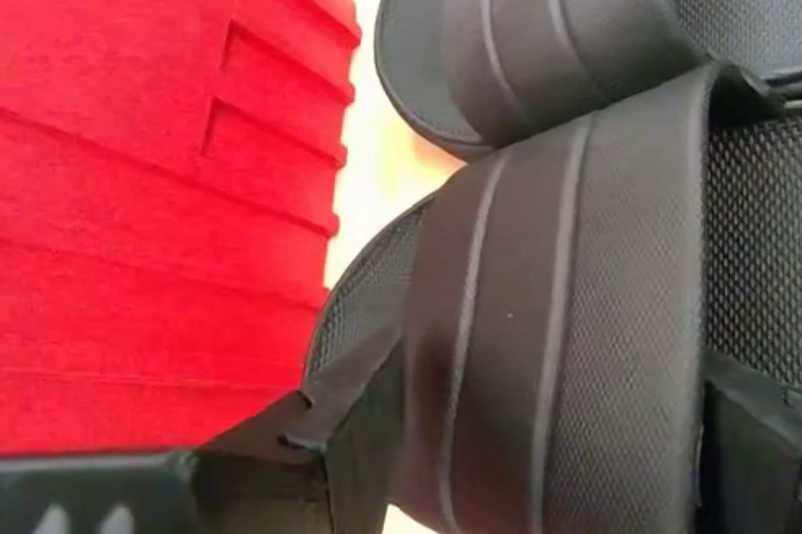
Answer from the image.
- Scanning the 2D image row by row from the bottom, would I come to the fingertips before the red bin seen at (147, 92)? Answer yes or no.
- Yes
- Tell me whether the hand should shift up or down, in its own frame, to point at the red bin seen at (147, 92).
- Up
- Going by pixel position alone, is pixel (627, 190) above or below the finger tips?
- Above
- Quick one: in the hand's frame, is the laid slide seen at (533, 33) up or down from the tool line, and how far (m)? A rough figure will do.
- 0.06 m up
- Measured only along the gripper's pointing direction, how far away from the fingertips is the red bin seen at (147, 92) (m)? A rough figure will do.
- 0.08 m
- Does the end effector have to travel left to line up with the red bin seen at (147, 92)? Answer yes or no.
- Yes
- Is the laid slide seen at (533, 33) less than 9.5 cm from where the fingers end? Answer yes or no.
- Yes
